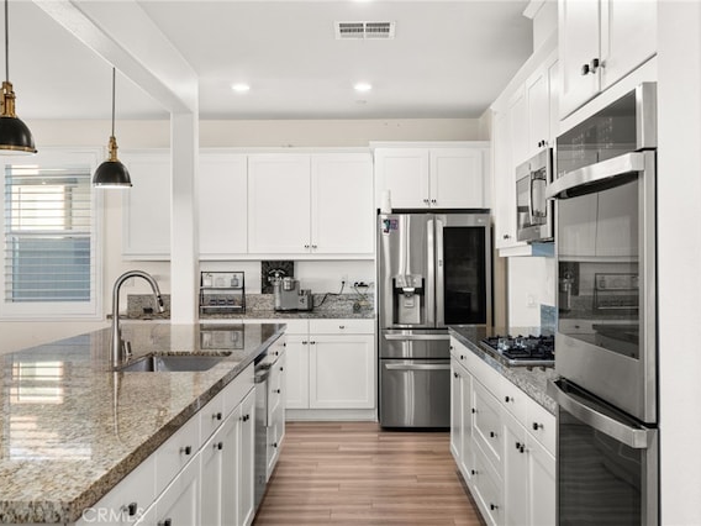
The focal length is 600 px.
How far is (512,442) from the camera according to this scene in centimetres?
244

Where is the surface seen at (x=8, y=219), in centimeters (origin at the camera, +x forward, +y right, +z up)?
(586, -332, 42)

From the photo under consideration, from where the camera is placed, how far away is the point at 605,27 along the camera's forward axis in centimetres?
162

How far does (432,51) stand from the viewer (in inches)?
156

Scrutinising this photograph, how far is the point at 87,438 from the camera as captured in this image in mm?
1393

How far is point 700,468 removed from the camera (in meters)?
1.11

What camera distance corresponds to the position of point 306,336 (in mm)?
5247

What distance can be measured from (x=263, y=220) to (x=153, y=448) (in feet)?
13.8

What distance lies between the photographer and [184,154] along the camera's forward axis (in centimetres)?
411

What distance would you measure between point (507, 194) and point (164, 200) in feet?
10.8

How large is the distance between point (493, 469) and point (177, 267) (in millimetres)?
2466

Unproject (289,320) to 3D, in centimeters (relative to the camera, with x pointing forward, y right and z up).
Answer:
(527, -54, -50)

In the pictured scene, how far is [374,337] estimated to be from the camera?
5224 mm

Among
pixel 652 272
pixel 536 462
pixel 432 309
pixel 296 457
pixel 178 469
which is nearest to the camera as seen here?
pixel 652 272

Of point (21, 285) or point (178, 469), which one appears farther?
point (21, 285)

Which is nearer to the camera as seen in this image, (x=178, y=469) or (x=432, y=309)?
(x=178, y=469)

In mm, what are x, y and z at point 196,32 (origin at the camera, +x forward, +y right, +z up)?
(3635, -927, 1389)

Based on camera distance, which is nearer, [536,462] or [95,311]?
[536,462]

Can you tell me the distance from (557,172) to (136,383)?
1542 mm

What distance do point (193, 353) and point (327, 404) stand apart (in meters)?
2.62

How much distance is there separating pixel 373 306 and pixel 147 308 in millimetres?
2172

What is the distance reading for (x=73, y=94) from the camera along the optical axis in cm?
499

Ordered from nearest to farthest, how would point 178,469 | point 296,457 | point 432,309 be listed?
point 178,469 → point 296,457 → point 432,309
